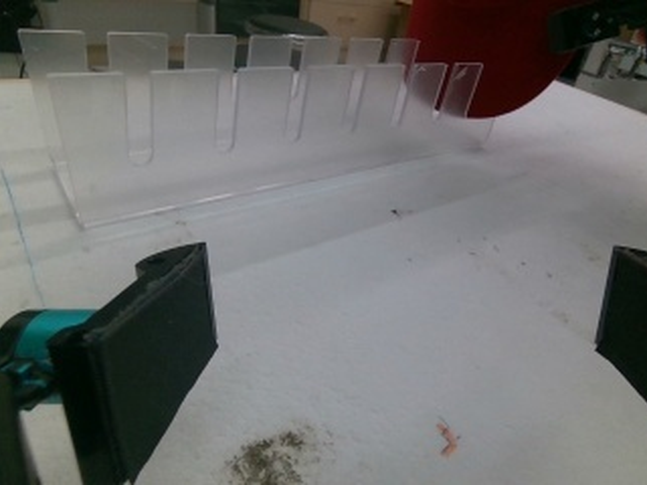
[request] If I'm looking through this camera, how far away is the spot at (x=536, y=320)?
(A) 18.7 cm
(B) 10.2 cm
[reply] A
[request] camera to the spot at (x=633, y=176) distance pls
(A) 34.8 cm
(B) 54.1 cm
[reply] A
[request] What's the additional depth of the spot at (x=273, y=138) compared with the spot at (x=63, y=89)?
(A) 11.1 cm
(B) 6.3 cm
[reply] B
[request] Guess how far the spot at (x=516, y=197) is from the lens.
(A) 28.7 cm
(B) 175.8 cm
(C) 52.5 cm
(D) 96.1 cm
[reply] A
